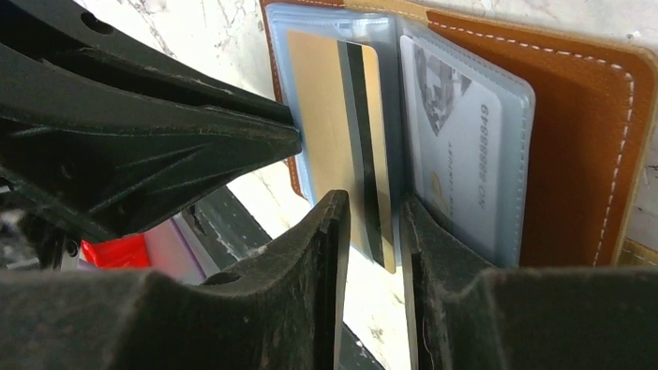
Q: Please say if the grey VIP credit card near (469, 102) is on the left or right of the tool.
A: right
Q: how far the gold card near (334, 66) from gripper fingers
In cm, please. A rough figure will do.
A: 5
